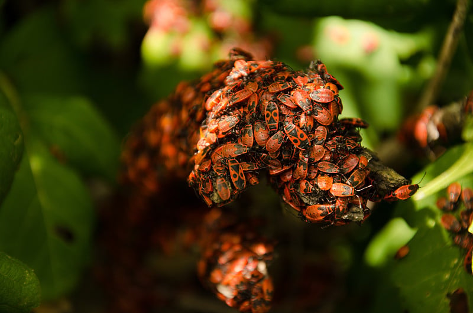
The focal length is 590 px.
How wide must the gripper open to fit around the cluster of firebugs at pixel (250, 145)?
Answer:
7.0 centimetres
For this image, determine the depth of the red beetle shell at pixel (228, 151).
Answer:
13.9 centimetres
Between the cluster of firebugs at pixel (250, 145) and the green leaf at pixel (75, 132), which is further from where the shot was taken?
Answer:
the green leaf
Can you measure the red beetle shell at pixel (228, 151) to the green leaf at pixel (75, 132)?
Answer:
9.3 centimetres
